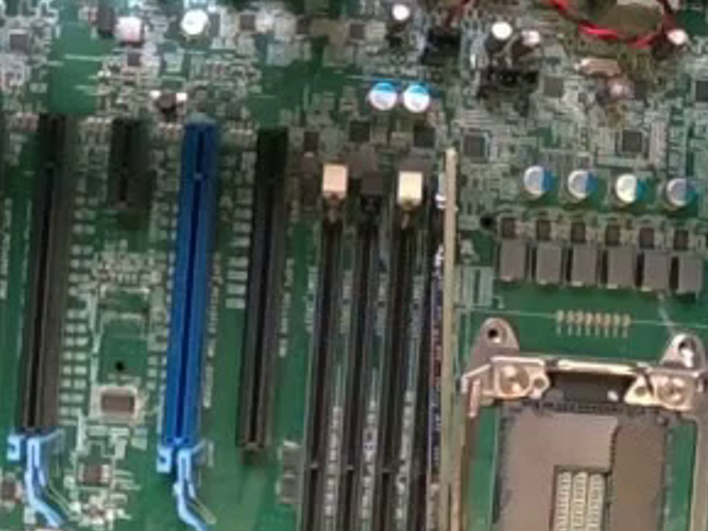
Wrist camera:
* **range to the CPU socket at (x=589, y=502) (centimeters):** 27.9
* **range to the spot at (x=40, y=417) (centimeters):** 26.7
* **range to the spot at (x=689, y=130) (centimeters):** 28.3
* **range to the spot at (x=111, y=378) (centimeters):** 27.7
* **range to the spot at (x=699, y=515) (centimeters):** 28.0
